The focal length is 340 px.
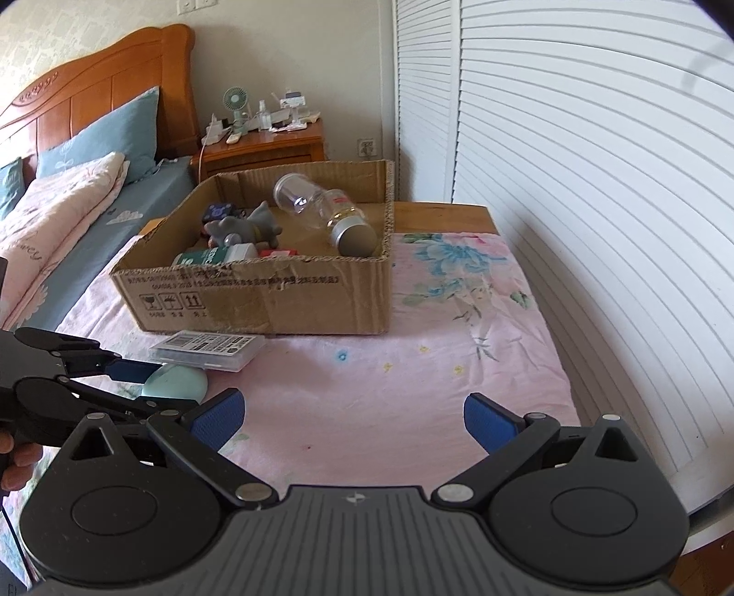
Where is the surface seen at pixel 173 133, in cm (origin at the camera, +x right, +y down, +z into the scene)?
(-72.4, -72.6, 108.6)

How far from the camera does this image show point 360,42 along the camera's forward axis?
110.7 cm

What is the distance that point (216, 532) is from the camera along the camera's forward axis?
0.147 ft

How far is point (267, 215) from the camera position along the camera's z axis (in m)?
0.338

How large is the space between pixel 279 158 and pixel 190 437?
1167 millimetres

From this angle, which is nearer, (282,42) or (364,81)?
(282,42)

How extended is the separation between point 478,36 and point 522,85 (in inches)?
7.53

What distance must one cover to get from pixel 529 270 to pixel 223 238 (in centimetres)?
45.8

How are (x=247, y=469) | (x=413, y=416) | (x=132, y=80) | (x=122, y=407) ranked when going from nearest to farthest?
(x=122, y=407), (x=247, y=469), (x=413, y=416), (x=132, y=80)

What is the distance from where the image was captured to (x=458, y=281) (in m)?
0.328

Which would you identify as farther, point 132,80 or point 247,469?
point 132,80

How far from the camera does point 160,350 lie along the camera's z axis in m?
0.243

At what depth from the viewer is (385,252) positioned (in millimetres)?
241

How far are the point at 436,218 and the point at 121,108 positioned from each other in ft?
4.292

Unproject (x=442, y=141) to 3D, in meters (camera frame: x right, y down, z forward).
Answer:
(0.245, -0.488, 0.851)

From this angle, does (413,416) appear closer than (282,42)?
Yes

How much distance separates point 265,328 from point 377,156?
1.434 meters

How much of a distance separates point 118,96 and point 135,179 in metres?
0.471

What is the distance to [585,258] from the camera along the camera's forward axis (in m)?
0.360

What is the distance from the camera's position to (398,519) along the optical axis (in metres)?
0.047

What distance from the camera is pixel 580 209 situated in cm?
34.9

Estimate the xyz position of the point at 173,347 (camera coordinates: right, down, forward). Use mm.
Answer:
(-145, 26, 246)

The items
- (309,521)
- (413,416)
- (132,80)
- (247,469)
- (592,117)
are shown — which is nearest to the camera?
(309,521)
